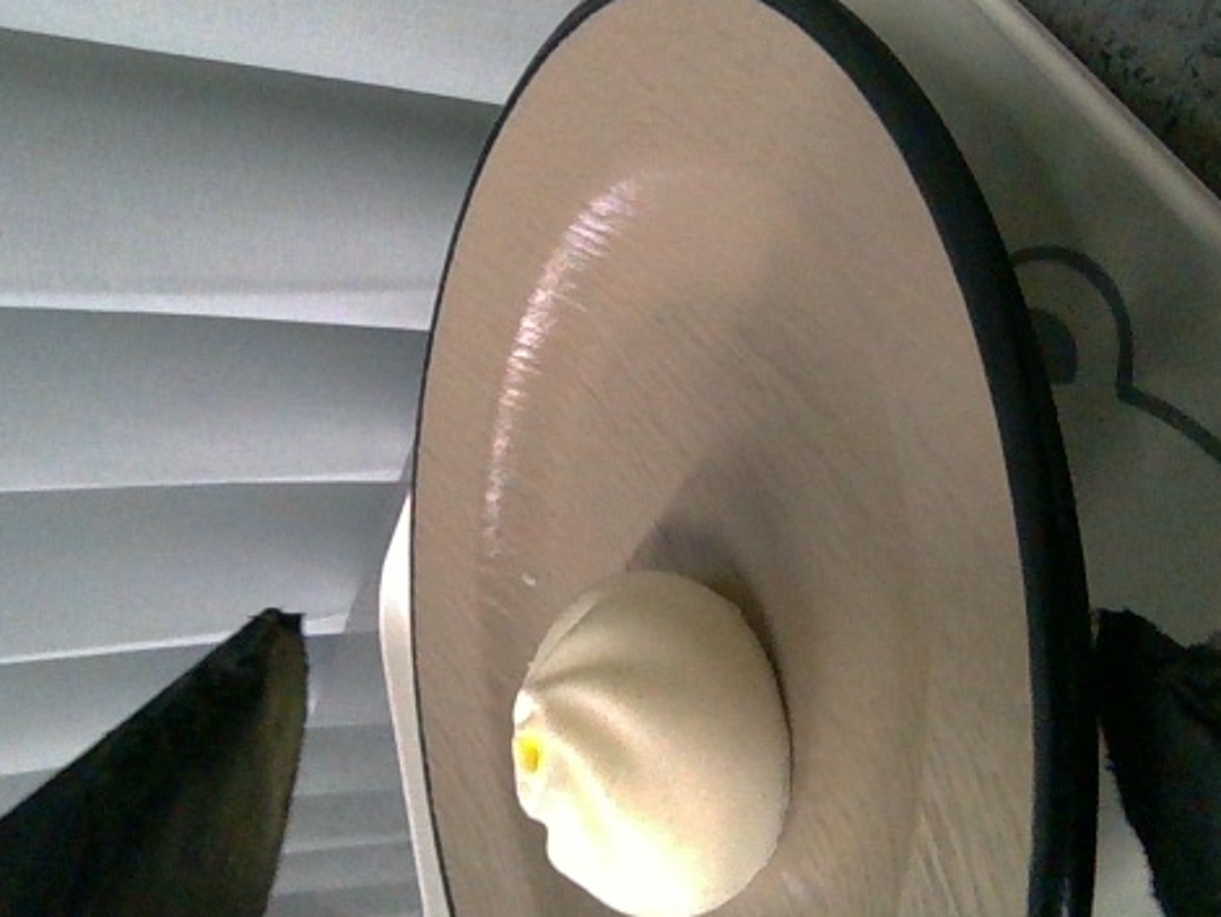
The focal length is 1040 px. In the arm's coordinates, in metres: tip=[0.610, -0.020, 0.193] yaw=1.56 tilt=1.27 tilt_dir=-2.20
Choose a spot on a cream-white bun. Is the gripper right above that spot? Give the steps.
Cream-white bun: at (655, 744)
Going straight down, the gripper lands at: (1200, 615)
Error right in the picture ≈ -0.057 m
Error up in the picture ≈ -0.026 m
Picture right, in the arm's axes = (cos(yaw), sin(yaw)) = (cos(1.56), sin(1.56)) = (0.011, 1.000)
Picture up, in the arm's axes = (-sin(yaw), cos(yaw)) = (-1.000, 0.011)
Move = error right * picture right + error up * picture up = -0.057 * (0.011, 1.000) + (-0.026) * (-1.000, 0.011) = (0.025, -0.057) m
Goal = tip + move = (0.610, -0.020) + (0.025, -0.057) = (0.635, -0.077) m
Distance to move = sqrt(0.025^2 + (-0.057)^2) = 0.062 m
Lined up (within 0.02 m)? 0.062 >= 0.02, so no
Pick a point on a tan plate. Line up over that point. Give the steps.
Tan plate: at (798, 294)
Going straight down, the gripper lands at: (1200, 615)
Error right in the picture ≈ -0.048 m
Error up in the picture ≈ 0.045 m
Picture right, in the arm's axes = (cos(yaw), sin(yaw)) = (cos(1.56), sin(1.56)) = (0.011, 1.000)
Picture up, in the arm's axes = (-sin(yaw), cos(yaw)) = (-1.000, 0.011)
Move = error right * picture right + error up * picture up = -0.048 * (0.011, 1.000) + 0.045 * (-1.000, 0.011) = (-0.046, -0.048) m
Goal = tip + move = (0.610, -0.020) + (-0.046, -0.048) = (0.564, -0.068) m
Distance to move = sqrt((-0.046)^2 + (-0.048)^2) = 0.066 m
Lined up before moving (within 0.02 m)? 0.066 >= 0.02, so no
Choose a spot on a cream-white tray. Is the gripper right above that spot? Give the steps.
Cream-white tray: at (1214, 401)
Going straight down, the gripper lands at: (1200, 615)
Error right in the picture ≈ 0.003 m
Error up in the picture ≈ 0.027 m
Picture right, in the arm's axes = (cos(yaw), sin(yaw)) = (cos(1.56), sin(1.56)) = (0.011, 1.000)
Picture up, in the arm's axes = (-sin(yaw), cos(yaw)) = (-1.000, 0.011)
Move = error right * picture right + error up * picture up = 0.003 * (0.011, 1.000) + 0.027 * (-1.000, 0.011) = (-0.027, 0.003) m
Goal = tip + move = (0.610, -0.020) + (-0.027, 0.003) = (0.583, -0.017) m
Distance to move = sqrt((-0.027)^2 + 0.003^2) = 0.027 m
Lined up (within 0.02 m)? 0.027 >= 0.02, so no
